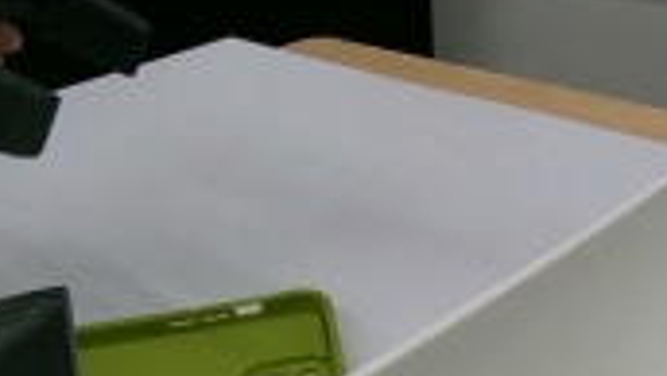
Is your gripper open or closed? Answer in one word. Open
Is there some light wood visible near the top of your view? Yes, there is.
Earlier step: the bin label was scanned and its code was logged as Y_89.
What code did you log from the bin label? Y_89
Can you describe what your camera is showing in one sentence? A lime-green phone case lies at the bottom of the view on a flat white surface with a light wooden edge behind it, and dark gripper parts show at the left.
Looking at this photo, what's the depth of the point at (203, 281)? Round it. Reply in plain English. 16 inches or so.
